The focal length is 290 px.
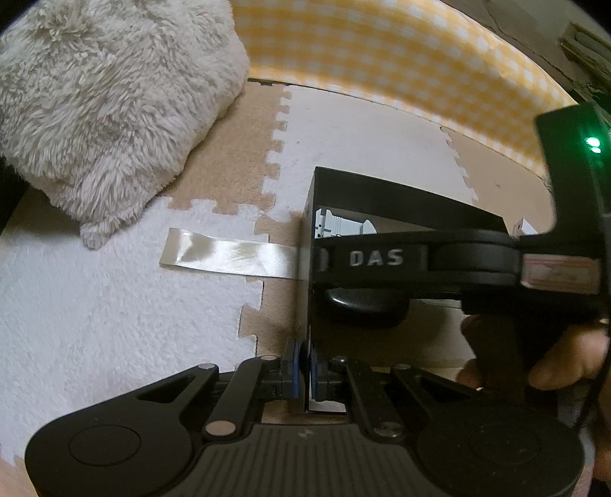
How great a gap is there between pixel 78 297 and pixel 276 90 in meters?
0.40

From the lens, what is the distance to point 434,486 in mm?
38

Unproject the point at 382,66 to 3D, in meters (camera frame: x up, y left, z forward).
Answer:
(0.340, -0.126, 0.350)

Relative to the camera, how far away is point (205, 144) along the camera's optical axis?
0.29 metres

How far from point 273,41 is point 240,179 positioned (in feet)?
0.88

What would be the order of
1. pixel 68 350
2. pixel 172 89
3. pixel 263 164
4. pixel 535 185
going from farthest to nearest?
pixel 535 185 > pixel 263 164 > pixel 172 89 > pixel 68 350

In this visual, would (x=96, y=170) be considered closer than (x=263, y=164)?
Yes

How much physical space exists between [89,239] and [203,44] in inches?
8.64

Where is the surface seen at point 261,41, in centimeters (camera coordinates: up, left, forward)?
(36.8, 6.6, 32.4)

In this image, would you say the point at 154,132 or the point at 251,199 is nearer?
the point at 154,132

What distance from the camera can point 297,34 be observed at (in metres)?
0.31

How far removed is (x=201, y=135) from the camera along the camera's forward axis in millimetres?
264

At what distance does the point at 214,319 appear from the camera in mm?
209

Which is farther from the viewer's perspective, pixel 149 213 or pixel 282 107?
pixel 282 107

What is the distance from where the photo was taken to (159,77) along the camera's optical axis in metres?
0.17

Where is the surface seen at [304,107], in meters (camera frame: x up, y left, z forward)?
(0.252, -0.001, 0.366)

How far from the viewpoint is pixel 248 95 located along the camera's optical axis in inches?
14.16

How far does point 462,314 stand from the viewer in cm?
24.9

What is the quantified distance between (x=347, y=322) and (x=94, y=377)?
0.20 m

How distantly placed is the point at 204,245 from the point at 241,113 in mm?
223

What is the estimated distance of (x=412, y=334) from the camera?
9.04 inches

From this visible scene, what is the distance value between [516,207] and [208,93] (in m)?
0.48

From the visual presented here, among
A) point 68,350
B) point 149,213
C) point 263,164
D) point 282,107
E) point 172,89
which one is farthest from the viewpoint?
point 282,107
